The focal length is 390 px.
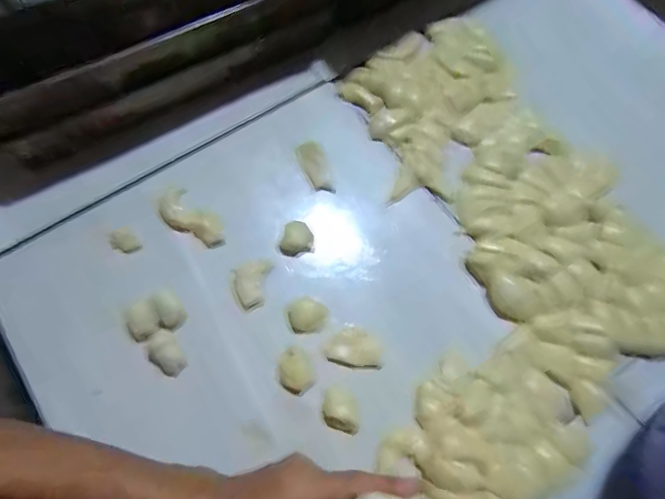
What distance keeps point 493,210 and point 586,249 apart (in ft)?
0.374

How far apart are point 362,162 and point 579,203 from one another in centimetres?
27.3

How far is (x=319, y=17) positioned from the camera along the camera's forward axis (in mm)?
531

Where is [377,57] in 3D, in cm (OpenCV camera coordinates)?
(6.4, -27.4, 56.3)

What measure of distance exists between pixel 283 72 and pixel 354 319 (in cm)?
38.3

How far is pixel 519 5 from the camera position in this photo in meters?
0.623

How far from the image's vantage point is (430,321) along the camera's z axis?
1.494ft

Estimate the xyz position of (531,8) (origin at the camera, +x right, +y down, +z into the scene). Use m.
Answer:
(0.304, -0.371, 0.625)

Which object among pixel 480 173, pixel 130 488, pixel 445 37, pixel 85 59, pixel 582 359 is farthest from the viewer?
pixel 445 37

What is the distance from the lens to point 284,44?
534mm

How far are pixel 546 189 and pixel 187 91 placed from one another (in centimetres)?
47.6

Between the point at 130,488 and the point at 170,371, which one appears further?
the point at 170,371

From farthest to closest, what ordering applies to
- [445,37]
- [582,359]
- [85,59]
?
[445,37], [582,359], [85,59]

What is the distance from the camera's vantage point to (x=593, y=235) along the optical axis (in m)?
0.495

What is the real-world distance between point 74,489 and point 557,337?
1.567 ft

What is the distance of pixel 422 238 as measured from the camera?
1.601ft

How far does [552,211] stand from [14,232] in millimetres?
643

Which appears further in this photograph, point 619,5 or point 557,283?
point 619,5

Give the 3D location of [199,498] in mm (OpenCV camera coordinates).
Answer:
(-100, 187, 286)

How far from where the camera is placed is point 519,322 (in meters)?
0.457

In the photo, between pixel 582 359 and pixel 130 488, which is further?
pixel 582 359

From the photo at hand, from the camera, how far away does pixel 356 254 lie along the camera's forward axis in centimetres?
47.6

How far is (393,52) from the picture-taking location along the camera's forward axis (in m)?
0.569
